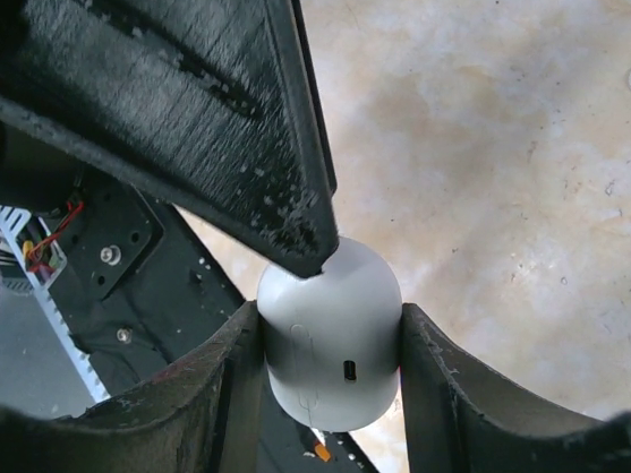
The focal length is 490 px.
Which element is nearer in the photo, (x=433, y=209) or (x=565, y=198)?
(x=565, y=198)

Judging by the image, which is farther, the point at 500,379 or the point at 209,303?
the point at 209,303

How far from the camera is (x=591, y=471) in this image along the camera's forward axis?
0.030 meters

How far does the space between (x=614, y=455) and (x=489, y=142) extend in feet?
0.748

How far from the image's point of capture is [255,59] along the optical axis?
0.289ft

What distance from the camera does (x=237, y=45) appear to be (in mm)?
87

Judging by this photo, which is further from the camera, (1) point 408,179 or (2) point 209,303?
(2) point 209,303

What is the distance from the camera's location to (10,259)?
397mm

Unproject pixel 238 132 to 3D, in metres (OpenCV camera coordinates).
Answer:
(-0.014, -0.019, 0.093)

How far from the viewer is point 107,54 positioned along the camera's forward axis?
0.088 metres

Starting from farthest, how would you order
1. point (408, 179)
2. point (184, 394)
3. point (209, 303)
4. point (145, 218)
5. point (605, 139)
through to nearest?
point (145, 218) > point (209, 303) > point (408, 179) > point (605, 139) > point (184, 394)

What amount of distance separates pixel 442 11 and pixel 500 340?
17.4cm

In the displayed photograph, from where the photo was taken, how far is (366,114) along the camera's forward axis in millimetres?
274

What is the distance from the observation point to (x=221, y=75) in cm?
8.9

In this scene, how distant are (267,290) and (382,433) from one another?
0.510 ft

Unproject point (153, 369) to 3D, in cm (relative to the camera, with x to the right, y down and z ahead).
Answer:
(-10.2, 8.4, 31.5)

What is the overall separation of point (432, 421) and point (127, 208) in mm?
308

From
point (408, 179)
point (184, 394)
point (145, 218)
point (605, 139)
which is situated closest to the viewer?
point (184, 394)

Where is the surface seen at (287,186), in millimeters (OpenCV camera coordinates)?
(-5, -10, 98)

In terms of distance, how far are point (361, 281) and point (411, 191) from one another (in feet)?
0.469

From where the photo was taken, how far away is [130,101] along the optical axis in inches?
3.58

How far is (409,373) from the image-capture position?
9.0cm

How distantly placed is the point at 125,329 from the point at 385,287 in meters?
0.251
